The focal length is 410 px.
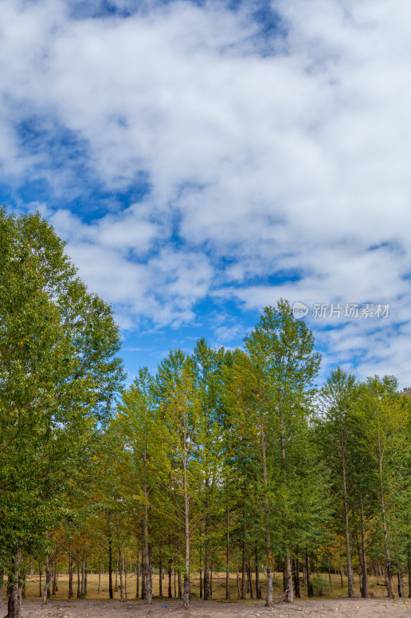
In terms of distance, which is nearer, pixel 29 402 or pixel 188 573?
pixel 29 402

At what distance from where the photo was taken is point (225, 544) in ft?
110

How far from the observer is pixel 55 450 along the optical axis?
55.4 feet

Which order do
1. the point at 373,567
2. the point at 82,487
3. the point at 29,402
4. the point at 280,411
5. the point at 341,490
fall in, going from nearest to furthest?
the point at 29,402 < the point at 82,487 < the point at 280,411 < the point at 341,490 < the point at 373,567

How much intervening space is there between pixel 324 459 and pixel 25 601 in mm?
27063

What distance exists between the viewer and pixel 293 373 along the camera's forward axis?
30.6 metres

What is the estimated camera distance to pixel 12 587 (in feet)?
61.6

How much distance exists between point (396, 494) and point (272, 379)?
558 inches

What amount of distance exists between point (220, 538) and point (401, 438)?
55.3 ft

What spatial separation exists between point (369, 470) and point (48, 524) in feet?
91.5

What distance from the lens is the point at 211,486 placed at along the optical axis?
29.2 m

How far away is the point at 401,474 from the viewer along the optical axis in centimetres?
3742

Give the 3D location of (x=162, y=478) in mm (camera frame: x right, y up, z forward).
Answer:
(-2906, -11539, 28082)

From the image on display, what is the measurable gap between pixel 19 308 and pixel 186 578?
66.5 feet

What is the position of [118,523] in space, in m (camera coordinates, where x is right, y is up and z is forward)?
(-7.08, -17.41, 33.41)

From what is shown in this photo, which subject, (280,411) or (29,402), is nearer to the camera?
(29,402)

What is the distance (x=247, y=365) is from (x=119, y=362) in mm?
9209

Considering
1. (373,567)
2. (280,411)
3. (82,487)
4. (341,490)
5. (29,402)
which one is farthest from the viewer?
(373,567)

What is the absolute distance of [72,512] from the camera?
1711 centimetres

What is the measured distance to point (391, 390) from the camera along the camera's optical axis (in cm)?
4248

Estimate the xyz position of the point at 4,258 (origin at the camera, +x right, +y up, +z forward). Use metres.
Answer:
(-8.83, 2.18, 18.13)

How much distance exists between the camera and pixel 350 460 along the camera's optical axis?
1401 inches

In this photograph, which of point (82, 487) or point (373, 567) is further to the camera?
point (373, 567)
